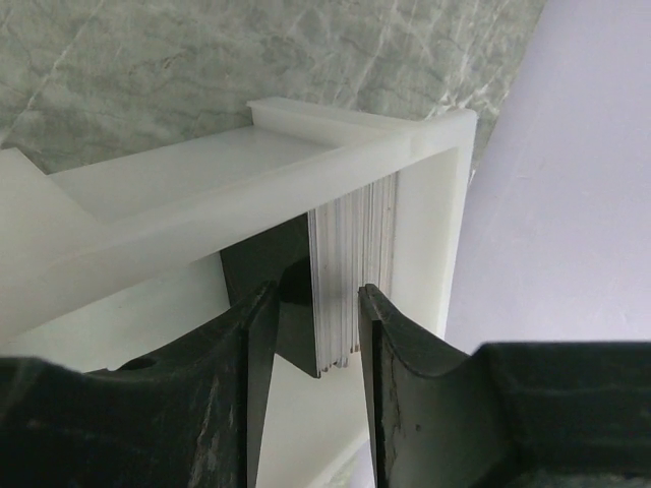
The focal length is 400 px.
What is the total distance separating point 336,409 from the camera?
0.17m

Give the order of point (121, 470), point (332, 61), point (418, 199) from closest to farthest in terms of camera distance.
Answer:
1. point (121, 470)
2. point (418, 199)
3. point (332, 61)

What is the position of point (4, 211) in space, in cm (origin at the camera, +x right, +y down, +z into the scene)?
(-7.0, -0.6, 8.4)

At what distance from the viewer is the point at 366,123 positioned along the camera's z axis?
0.393ft

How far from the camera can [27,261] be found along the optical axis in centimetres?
6.6

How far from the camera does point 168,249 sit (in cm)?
7.9

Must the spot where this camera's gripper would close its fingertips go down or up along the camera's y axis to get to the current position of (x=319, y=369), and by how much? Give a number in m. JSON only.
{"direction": "down", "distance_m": 0.034}

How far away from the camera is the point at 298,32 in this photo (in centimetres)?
16.4

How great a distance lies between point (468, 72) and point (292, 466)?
25.5cm

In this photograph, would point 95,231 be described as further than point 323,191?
No

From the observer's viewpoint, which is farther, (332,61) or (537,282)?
(537,282)

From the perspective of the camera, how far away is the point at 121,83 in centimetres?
12.5

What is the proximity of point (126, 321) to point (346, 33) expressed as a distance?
15.5 centimetres

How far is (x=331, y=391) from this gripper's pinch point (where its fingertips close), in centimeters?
5.0

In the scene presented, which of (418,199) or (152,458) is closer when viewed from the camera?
(152,458)

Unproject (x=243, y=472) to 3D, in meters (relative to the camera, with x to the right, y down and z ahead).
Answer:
(-0.021, 0.055, 0.094)

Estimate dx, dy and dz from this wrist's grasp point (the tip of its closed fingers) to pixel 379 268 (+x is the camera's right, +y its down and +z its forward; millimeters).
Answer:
(22, -5, 14)

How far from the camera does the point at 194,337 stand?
0.09 meters

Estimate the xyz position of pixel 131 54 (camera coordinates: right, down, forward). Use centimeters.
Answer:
(-6.3, -5.9, 12.4)

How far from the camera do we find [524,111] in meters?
0.37

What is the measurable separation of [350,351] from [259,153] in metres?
0.09

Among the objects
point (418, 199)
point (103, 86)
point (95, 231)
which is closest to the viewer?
point (95, 231)

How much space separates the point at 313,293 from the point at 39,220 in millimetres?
82

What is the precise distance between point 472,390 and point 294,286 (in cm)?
10.8

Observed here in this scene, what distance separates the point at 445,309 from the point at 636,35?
0.32m

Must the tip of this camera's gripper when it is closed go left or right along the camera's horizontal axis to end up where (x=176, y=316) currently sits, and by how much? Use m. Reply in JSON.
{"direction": "left", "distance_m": 0.062}

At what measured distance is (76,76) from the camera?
116 mm
